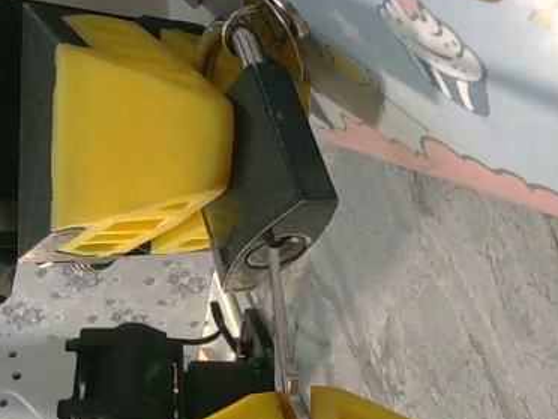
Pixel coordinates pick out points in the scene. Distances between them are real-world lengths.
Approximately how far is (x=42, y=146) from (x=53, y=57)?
18mm

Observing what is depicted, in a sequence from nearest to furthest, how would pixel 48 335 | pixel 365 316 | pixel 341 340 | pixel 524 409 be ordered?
pixel 524 409 → pixel 365 316 → pixel 341 340 → pixel 48 335

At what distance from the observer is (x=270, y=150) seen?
0.09m

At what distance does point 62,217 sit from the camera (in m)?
0.11

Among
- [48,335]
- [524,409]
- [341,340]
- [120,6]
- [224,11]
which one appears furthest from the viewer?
[48,335]

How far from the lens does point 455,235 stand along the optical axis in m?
0.25

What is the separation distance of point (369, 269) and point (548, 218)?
137mm

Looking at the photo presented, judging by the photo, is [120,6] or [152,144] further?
[120,6]

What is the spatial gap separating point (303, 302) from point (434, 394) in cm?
17.8

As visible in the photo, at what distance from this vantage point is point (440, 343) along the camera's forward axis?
250mm

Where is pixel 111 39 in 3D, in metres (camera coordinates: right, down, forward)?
(-0.034, -0.034, 0.118)

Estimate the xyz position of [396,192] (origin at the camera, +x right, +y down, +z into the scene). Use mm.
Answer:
(61, -9, 301)

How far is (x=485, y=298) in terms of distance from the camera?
0.22 meters

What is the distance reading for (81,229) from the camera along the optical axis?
0.11 m

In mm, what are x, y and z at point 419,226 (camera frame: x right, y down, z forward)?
(66, 8, 276)

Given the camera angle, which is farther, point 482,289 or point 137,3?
point 482,289

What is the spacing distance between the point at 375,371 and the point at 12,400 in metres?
0.24

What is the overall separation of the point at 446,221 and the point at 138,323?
0.886ft

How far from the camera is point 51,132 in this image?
0.11m

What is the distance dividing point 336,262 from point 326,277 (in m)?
0.02

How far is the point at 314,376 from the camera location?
0.39 meters

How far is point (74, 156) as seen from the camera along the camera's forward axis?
10.5cm

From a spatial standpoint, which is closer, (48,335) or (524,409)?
(524,409)
